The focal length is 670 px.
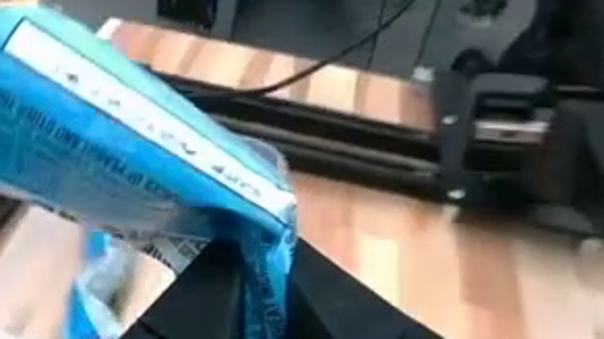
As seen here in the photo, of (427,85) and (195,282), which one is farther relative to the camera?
(427,85)

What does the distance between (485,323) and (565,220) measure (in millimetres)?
128

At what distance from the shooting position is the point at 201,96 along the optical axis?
0.571m

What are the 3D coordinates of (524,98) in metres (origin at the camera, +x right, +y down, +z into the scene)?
(0.111, -0.036, 0.359)

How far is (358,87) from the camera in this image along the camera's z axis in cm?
66.8

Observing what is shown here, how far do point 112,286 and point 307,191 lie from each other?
19.1 centimetres

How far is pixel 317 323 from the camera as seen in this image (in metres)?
0.077

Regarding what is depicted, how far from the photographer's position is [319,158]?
54.9 centimetres

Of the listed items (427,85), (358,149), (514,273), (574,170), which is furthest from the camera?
(427,85)

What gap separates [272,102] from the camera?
595mm

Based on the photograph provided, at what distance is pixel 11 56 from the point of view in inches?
3.17

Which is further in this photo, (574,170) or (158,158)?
(574,170)

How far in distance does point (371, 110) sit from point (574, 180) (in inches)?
12.00

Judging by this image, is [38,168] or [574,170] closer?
[38,168]

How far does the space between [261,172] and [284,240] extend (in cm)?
1.0

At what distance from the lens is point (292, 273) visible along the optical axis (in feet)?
0.301

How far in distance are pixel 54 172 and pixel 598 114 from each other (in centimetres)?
29.5

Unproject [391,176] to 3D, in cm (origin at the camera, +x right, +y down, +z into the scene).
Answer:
(6.9, 0.6, 55.1)

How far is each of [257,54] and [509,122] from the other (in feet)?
1.186

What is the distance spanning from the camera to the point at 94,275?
1.285 ft

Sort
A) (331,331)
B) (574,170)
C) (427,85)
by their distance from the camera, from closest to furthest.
(331,331), (574,170), (427,85)

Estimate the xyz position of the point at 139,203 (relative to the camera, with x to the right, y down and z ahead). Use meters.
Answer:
(-0.022, 0.005, 0.089)

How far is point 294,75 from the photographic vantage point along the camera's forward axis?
658 millimetres
